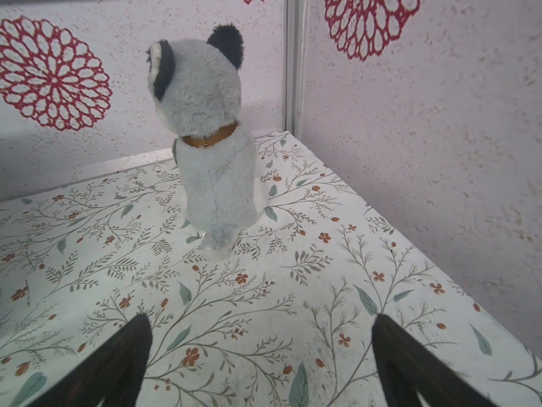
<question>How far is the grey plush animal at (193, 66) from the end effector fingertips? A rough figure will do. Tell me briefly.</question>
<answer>25 centimeters away.</answer>
